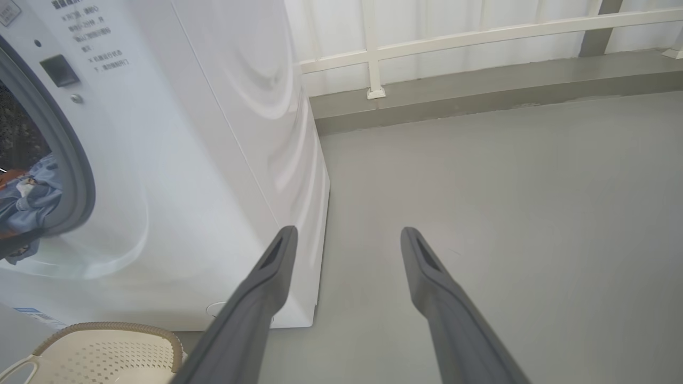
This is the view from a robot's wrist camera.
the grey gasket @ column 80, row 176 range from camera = 255 mm.
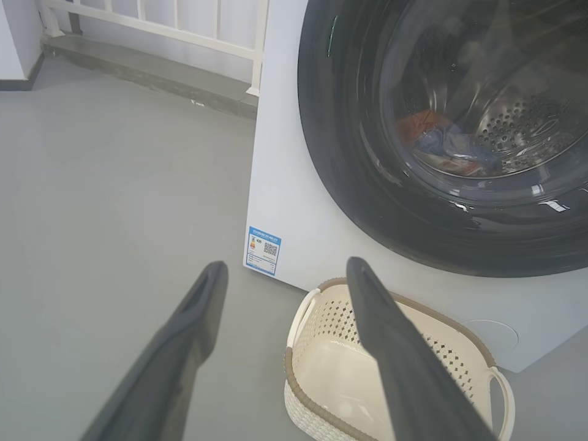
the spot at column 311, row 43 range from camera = 315 mm.
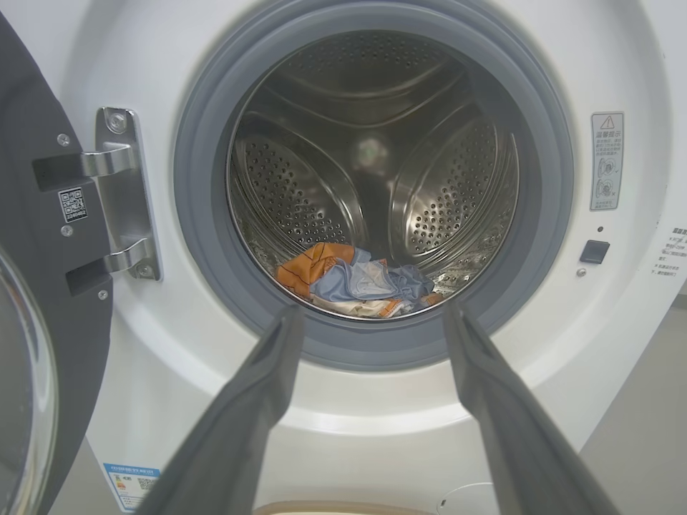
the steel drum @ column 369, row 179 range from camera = 574 mm.
